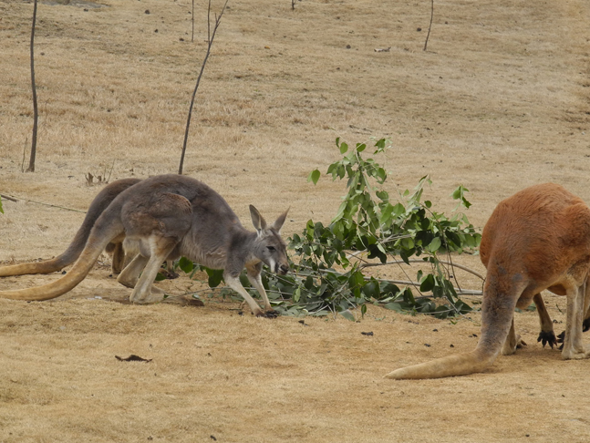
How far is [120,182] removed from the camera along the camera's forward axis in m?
6.79

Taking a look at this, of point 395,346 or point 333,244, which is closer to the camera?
point 395,346

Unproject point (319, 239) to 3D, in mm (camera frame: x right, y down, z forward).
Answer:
(207, 150, 7109)

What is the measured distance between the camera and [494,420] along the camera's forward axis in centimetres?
411

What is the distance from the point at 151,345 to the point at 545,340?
258cm

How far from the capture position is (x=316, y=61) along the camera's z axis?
68.2 ft

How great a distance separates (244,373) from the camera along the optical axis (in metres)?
4.84

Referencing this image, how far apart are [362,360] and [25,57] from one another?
15.1m

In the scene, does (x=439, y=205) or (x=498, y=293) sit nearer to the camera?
(x=498, y=293)

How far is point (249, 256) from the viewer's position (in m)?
6.29

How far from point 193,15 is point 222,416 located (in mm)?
19270

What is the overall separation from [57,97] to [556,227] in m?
13.1

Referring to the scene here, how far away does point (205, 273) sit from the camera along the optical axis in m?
7.53

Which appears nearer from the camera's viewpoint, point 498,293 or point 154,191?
point 498,293

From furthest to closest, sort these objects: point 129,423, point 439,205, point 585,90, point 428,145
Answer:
point 585,90
point 428,145
point 439,205
point 129,423

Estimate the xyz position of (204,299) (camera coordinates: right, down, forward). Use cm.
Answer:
(-72, 62, 671)

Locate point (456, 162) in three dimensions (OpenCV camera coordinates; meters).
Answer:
(2.87, -1.05, 15.05)

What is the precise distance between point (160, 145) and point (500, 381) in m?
11.0

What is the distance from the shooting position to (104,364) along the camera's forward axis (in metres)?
4.79

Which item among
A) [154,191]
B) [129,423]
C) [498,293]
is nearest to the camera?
[129,423]

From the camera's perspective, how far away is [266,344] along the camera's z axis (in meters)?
5.46

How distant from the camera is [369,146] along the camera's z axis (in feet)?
51.4

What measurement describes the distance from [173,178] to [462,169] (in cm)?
889
